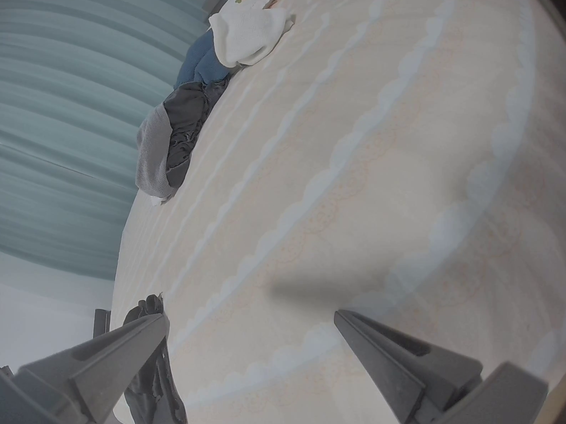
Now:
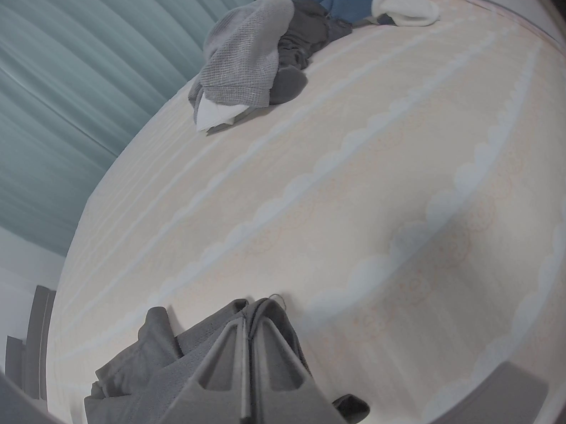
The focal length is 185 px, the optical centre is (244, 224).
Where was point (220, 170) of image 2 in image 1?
[159, 234]
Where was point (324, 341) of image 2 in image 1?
[166, 308]
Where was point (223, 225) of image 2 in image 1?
[157, 264]
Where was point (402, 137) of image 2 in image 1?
[191, 223]
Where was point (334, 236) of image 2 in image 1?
[171, 272]
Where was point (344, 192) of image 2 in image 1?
[175, 253]
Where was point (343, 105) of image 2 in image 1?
[187, 196]
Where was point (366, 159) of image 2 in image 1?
[182, 236]
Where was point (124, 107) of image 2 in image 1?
[129, 153]
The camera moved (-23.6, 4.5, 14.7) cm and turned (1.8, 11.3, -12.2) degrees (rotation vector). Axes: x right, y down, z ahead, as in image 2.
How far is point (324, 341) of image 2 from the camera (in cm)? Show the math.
In image 1: (166, 308)
Lens distortion: too large to triangulate
Estimated depth ≈ 8.0 cm
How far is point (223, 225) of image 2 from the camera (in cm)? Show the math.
In image 1: (157, 264)
Lens distortion: too large to triangulate
Estimated depth ≈ 15.8 cm
